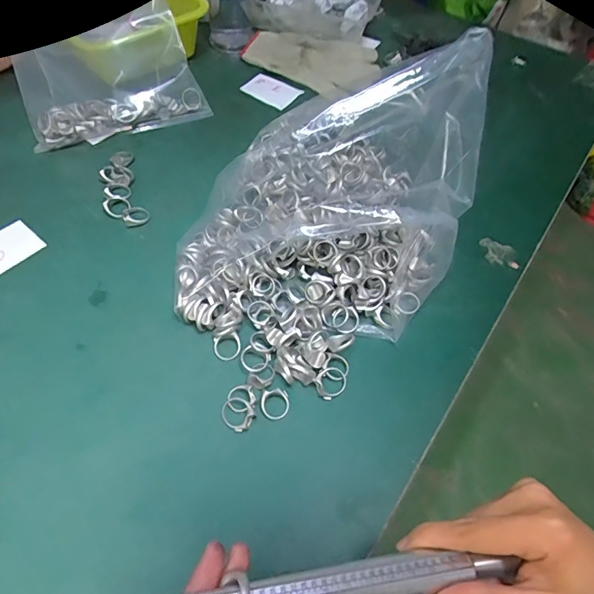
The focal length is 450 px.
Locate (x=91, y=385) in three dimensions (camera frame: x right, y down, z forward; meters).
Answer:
(-0.176, 0.075, 0.385)

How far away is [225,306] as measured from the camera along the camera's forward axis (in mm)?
416

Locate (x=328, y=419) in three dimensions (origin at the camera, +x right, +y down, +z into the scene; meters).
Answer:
(0.026, 0.102, 0.372)

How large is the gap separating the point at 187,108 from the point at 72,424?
16.72 inches

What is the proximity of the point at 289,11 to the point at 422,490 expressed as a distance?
1012 millimetres

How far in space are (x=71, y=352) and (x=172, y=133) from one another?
0.32 m

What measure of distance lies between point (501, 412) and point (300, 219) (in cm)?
101.3

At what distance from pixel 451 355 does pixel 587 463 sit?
1.03 meters

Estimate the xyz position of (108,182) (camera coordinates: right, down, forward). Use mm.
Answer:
(-214, -130, 510)

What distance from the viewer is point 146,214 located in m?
0.49

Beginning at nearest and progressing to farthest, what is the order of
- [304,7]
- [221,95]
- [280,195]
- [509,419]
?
1. [280,195]
2. [221,95]
3. [304,7]
4. [509,419]

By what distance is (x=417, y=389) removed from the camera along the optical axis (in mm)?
395

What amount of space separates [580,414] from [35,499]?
1.29m

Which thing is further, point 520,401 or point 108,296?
point 520,401

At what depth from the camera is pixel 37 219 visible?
48.4 cm

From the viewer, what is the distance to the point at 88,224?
480 millimetres

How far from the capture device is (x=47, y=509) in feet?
1.07

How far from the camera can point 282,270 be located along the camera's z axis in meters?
0.44

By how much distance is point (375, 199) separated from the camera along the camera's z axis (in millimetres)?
471

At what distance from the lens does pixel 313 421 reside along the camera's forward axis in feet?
1.21

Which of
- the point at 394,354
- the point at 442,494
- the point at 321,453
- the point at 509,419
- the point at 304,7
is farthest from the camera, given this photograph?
the point at 509,419

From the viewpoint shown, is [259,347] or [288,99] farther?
[288,99]
